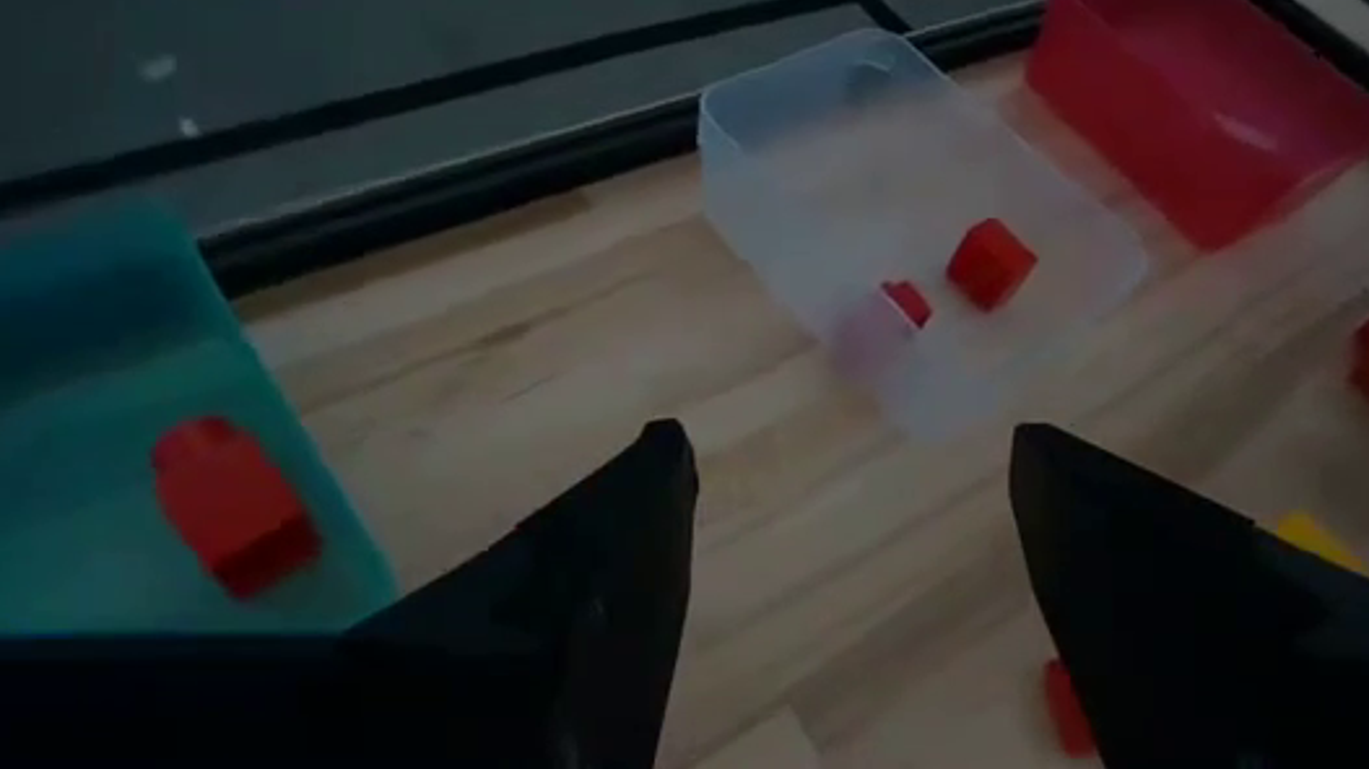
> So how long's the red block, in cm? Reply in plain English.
6.1cm end to end.
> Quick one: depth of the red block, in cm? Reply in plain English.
Maybe 26.5cm.
